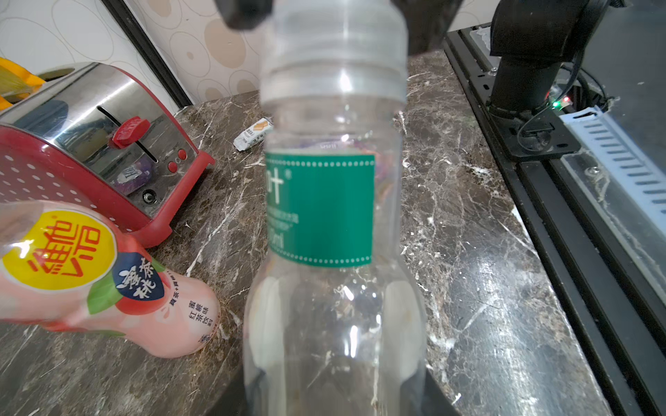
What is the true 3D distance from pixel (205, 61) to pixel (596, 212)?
82.5 centimetres
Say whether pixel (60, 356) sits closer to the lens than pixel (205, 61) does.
yes
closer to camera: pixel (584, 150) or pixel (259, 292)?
pixel (259, 292)
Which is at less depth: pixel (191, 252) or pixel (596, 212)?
pixel (596, 212)
